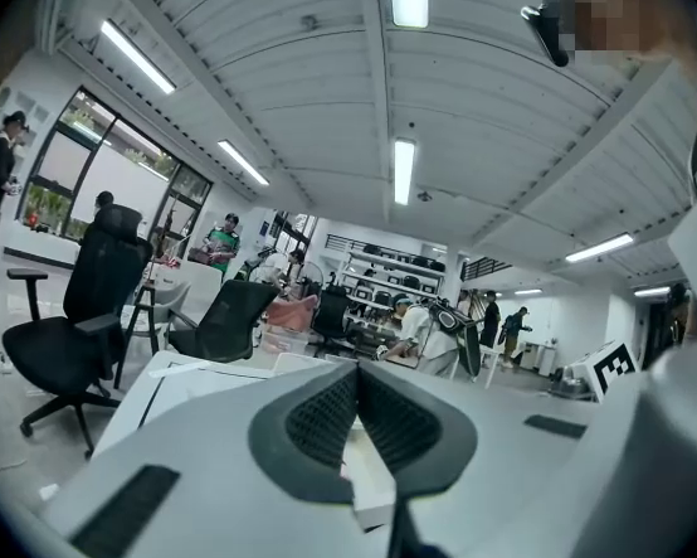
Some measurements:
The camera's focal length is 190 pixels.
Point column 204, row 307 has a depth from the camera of 67.6 inches.
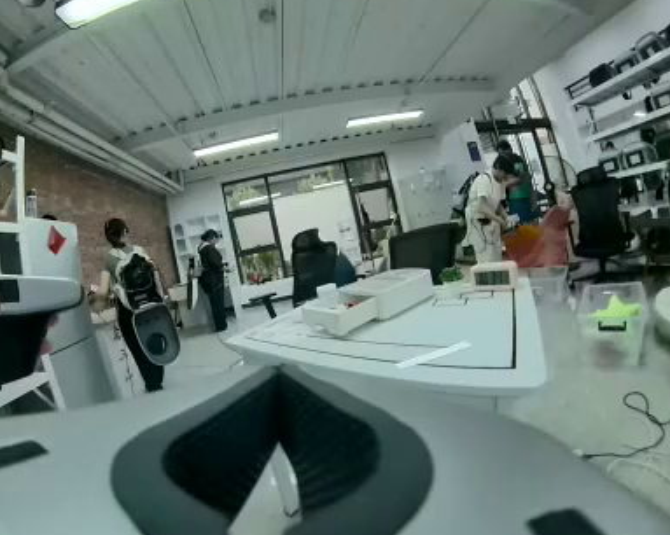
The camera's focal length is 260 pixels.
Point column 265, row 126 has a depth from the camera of 137.9 inches.
